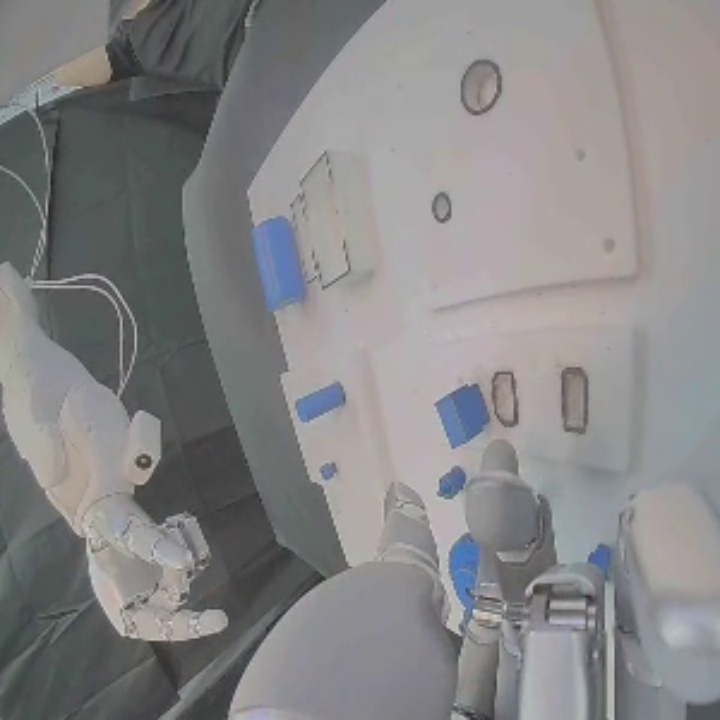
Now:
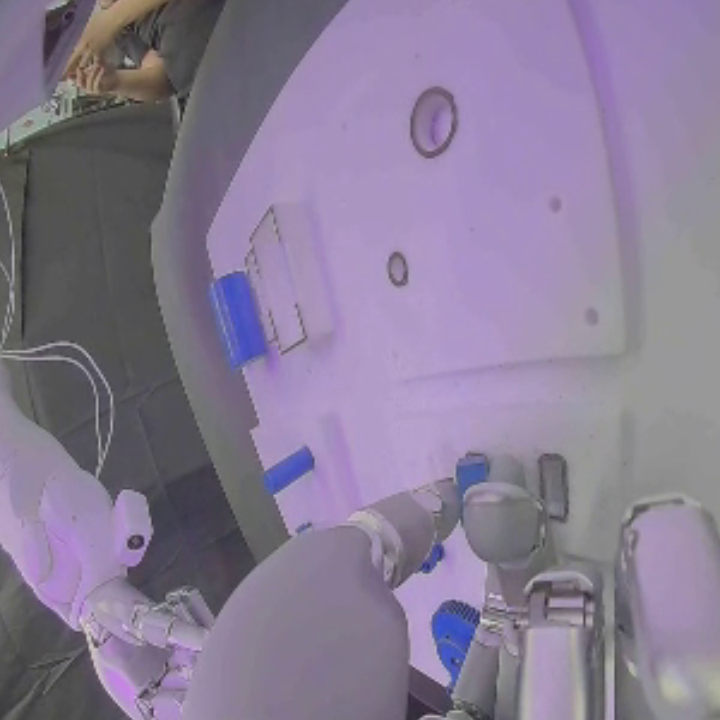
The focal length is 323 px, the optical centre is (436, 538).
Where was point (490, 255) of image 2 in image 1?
[525, 195]
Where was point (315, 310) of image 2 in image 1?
[359, 247]
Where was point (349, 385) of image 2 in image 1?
[385, 319]
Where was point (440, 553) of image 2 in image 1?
[462, 481]
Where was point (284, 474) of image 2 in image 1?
[313, 406]
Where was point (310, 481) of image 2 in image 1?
[340, 416]
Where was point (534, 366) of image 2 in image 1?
[559, 292]
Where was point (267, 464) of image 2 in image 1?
[295, 399]
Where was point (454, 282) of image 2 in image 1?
[492, 218]
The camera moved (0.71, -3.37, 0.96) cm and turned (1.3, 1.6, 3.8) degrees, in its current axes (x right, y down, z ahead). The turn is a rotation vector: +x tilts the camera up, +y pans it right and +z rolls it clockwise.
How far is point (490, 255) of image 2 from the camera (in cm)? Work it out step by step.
In image 1: (525, 195)
Lens distortion: too large to triangulate
Depth by eye ~ 9.7 cm
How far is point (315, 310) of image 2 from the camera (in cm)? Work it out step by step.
In image 1: (359, 247)
Lens distortion: too large to triangulate
Depth by eye ~ 16.1 cm
